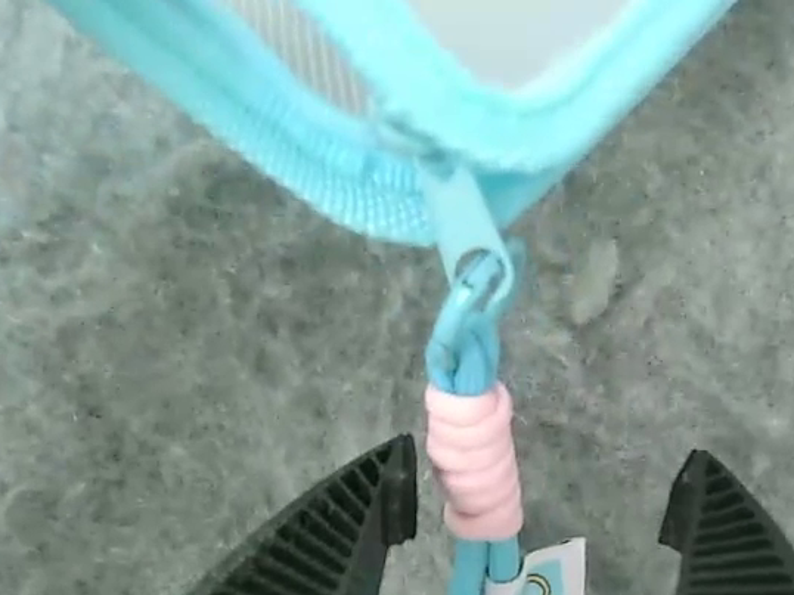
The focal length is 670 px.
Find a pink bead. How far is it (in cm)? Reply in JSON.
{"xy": [475, 458], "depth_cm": 11.8}
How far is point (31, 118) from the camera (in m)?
0.18
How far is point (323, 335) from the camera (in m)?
0.17
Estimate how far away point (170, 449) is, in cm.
16.8
